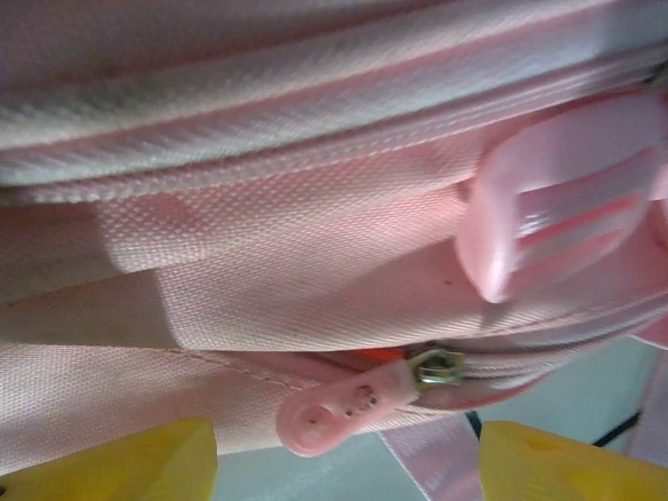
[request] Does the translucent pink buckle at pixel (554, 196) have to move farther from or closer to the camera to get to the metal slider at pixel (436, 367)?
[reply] farther
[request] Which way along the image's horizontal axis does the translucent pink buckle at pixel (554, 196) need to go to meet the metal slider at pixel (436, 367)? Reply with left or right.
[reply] left
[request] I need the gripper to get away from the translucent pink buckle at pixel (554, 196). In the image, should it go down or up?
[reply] down
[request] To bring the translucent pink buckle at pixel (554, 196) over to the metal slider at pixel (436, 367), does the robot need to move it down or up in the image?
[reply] down
